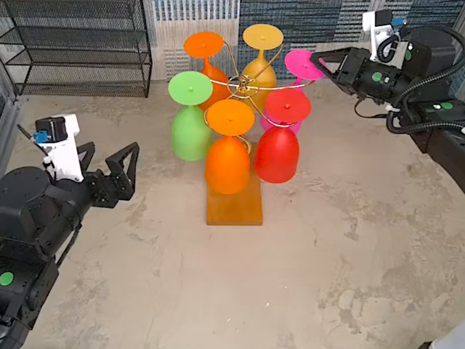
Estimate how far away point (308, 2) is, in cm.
109.3
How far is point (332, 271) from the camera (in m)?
0.903
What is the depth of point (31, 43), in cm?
116.2
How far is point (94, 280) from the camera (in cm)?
89.1
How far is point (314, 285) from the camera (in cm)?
88.5
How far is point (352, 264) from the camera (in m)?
0.909
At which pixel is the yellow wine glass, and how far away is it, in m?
(261, 80), 0.899 m
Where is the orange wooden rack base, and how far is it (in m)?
(245, 208), 0.970 m
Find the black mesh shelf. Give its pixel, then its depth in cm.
(58, 29), 112.6 cm
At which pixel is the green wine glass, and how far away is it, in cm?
(190, 90), 75.2 cm
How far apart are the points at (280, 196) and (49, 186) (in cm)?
61.4
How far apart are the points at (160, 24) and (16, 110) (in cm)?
46.5
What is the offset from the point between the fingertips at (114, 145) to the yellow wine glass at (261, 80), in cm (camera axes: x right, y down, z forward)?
25.5, -12.3, 19.9
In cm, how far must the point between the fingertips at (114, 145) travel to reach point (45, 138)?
14.1
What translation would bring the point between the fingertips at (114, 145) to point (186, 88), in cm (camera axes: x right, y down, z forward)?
11.1, -9.4, 5.4
